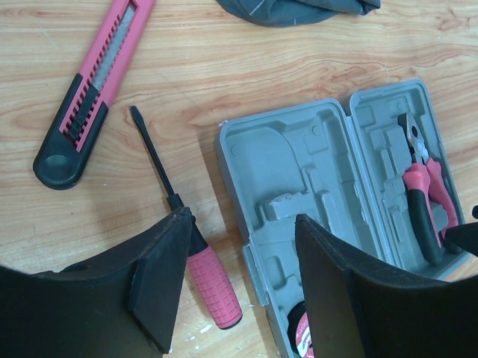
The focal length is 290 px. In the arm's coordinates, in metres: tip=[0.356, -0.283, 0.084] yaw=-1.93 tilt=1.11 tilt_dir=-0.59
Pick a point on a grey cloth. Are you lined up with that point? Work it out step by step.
Grey cloth: pixel (266, 13)
Going straight down, the gripper lands at: (202, 222)
Gap right in the image ≈ 0.036 m
Gap up in the image ≈ 0.167 m
Image right, in the arm's axes = (cos(yaw), sin(yaw)) = (cos(-1.93), sin(-1.93)) = (-0.352, -0.936)
Image up, in the arm's axes = (-sin(yaw), cos(yaw)) = (0.936, -0.352)
Move = gap right · image right + gap up · image up = 0.036 · (-0.352, -0.936) + 0.167 · (0.936, -0.352) = (0.144, -0.092) m
New position = tip + move = (0.356, -0.283) + (0.144, -0.092) = (0.500, -0.375) m
Length of the move = √(0.144² + (-0.092)²) = 0.171 m
Lined up (within 0.02 m)? 0.171 ≥ 0.02, so no
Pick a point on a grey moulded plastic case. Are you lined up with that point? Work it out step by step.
Grey moulded plastic case: pixel (327, 164)
Going straight down, the gripper lands at: (202, 222)
Gap right in the image ≈ 0.109 m
Gap up in the image ≈ 0.055 m
Image right, in the arm's axes = (cos(yaw), sin(yaw)) = (cos(-1.93), sin(-1.93)) = (-0.352, -0.936)
Image up, in the arm's axes = (-sin(yaw), cos(yaw)) = (0.936, -0.352)
Move = gap right · image right + gap up · image up = 0.109 · (-0.352, -0.936) + 0.055 · (0.936, -0.352) = (0.013, -0.121) m
New position = tip + move = (0.356, -0.283) + (0.013, -0.121) = (0.369, -0.404) m
Length of the move = √(0.013² + (-0.121)²) = 0.122 m
Lined up (within 0.02 m)? 0.122 ≥ 0.02, so no
